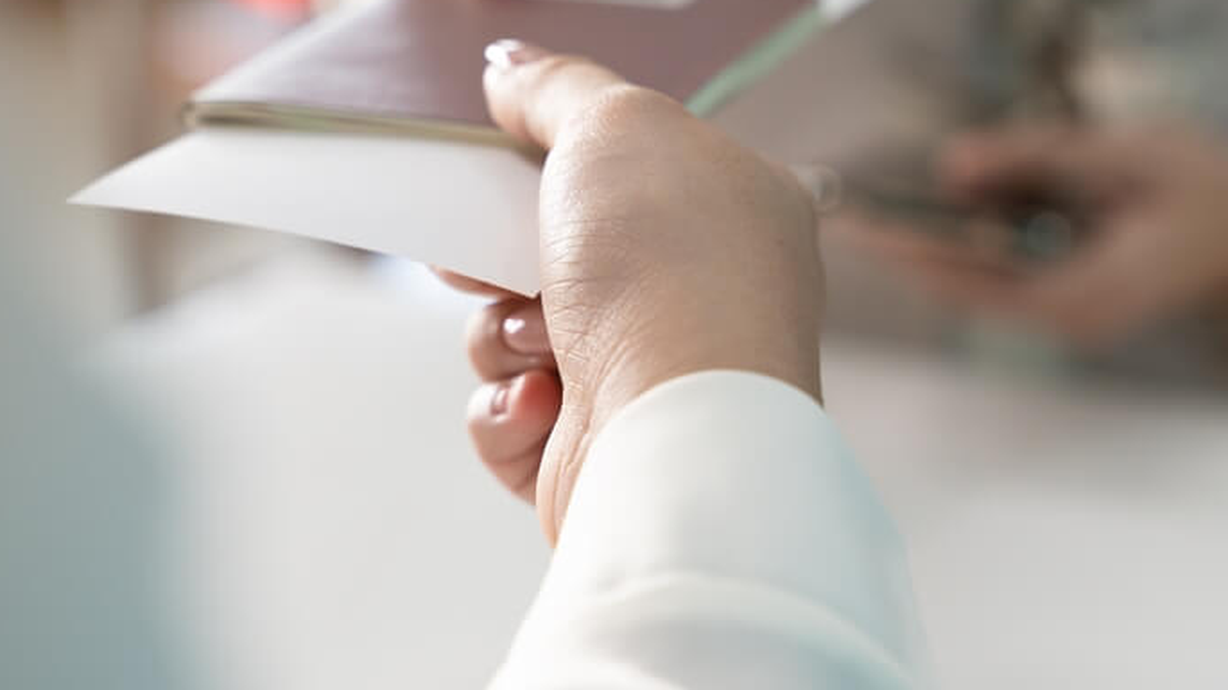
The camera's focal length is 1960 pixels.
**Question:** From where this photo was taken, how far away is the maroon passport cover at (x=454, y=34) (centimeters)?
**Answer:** 39.6 centimeters

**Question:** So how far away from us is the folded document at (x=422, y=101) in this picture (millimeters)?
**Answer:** 366 millimeters

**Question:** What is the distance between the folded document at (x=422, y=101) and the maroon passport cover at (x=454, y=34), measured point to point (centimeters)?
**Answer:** 3.4 centimeters

